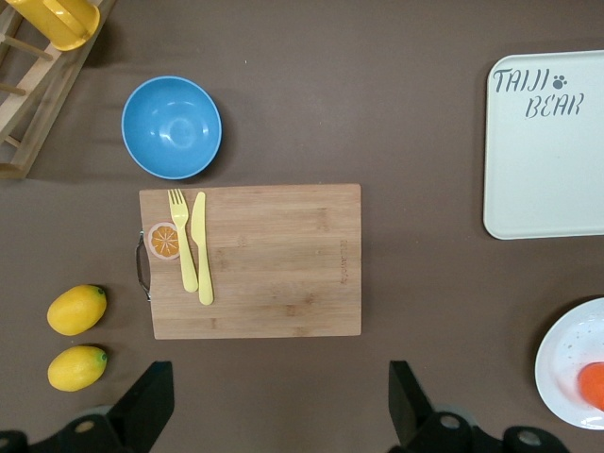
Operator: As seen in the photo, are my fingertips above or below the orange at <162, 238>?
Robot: below
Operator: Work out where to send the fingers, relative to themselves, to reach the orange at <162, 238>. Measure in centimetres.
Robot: 20.6 left, 1.6 up, 39.2 forward
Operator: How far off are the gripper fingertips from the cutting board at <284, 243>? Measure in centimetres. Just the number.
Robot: 39.4
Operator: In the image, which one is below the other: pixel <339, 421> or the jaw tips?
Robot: pixel <339, 421>
